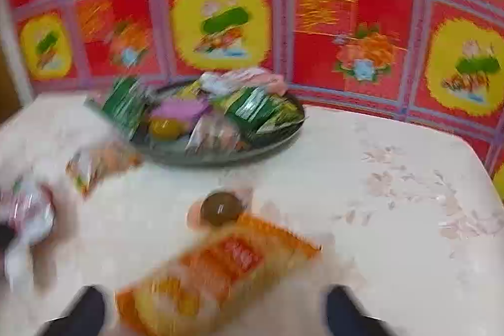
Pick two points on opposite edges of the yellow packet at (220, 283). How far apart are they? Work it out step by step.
Actual size ~ 3.9 cm
Edges: (193, 248), (240, 310)
Size in the image = sqrt((240 - 193)**2 + (310 - 248)**2) = 78 px
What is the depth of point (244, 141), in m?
0.23
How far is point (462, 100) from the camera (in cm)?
25.1
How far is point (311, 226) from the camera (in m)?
0.19
